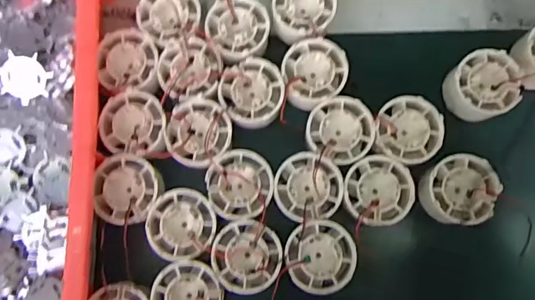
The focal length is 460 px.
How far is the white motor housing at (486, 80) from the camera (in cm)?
37.7
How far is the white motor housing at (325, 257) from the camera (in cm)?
35.1
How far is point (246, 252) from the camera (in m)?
0.34
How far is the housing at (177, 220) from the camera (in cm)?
35.8
